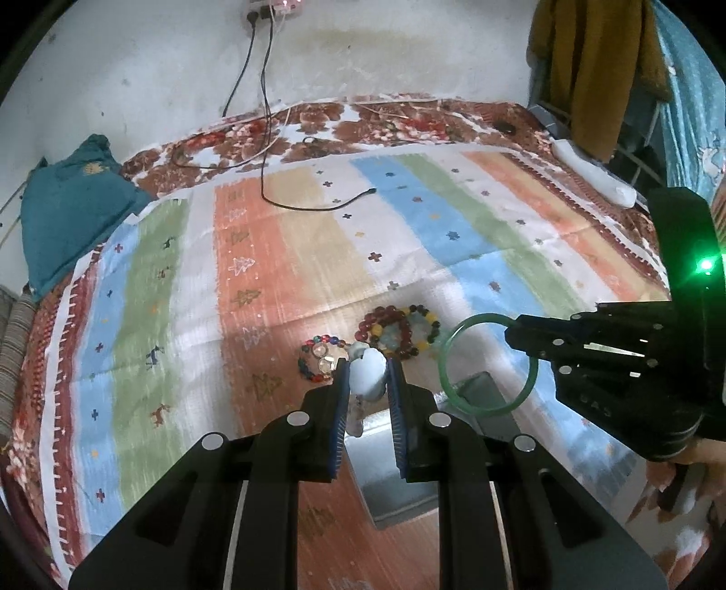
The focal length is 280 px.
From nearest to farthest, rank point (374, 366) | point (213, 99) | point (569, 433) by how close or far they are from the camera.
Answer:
point (374, 366) → point (569, 433) → point (213, 99)

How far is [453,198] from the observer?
1.721 ft

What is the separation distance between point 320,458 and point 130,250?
0.571 m

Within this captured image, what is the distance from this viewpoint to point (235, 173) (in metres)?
0.556

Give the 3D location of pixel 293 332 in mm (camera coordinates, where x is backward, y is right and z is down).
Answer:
(-318, -87, 39)

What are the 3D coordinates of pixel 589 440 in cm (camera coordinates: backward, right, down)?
(-22.5, 26.8, 17.0)

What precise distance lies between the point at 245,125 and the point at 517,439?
3.108ft

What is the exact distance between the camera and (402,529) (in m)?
0.187

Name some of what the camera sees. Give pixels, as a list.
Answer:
- pale bead bracelet (368, 373)
- box (394, 472)

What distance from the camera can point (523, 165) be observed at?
71.1 cm

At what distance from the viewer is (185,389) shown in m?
0.255

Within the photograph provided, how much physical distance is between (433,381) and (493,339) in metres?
0.099

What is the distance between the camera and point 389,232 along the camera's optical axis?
437mm

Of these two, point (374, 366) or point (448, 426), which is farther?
point (374, 366)

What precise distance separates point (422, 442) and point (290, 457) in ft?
0.120

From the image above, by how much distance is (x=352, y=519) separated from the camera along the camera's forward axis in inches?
7.60

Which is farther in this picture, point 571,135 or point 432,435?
point 571,135

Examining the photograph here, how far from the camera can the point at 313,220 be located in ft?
1.475
